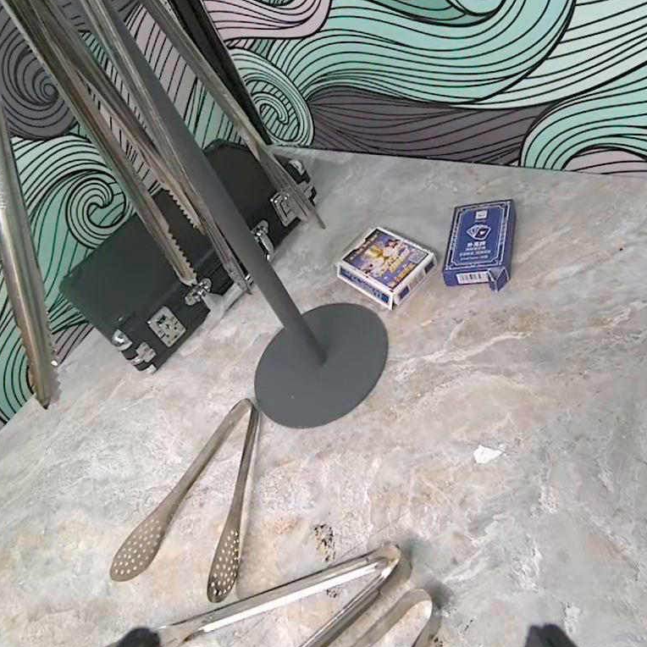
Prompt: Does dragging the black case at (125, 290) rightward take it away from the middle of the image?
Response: No

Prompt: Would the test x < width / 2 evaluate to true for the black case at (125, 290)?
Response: Yes

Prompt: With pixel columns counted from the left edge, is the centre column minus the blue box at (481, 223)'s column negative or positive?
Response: Negative

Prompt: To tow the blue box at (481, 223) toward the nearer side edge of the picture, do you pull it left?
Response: No

